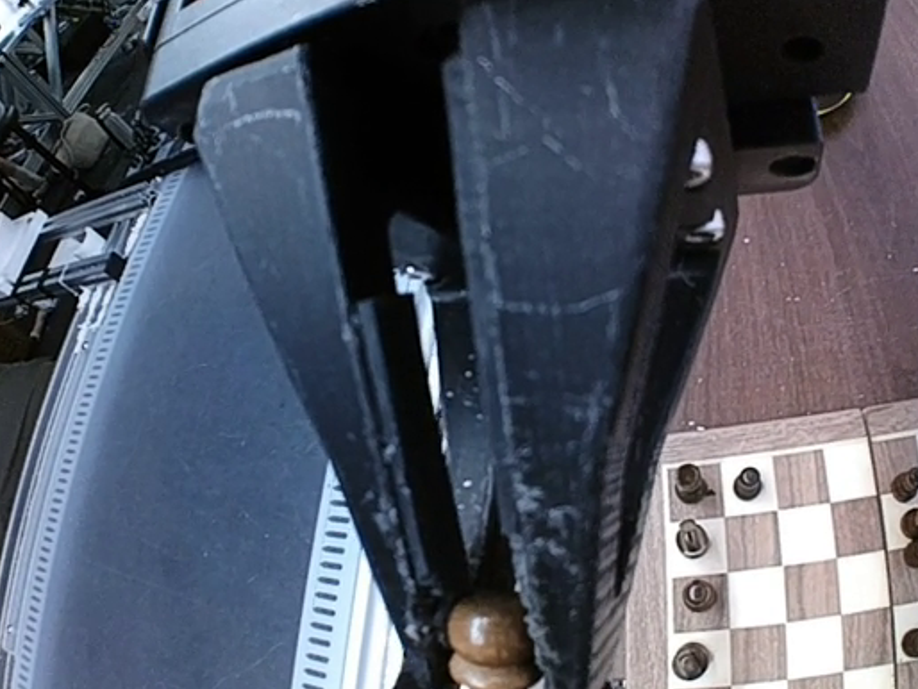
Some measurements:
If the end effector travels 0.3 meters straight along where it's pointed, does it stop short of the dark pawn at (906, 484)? No.
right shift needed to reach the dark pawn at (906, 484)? Yes.
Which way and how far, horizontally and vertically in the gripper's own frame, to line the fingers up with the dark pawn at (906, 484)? Right by 0.213 meters; down by 0.091 meters.
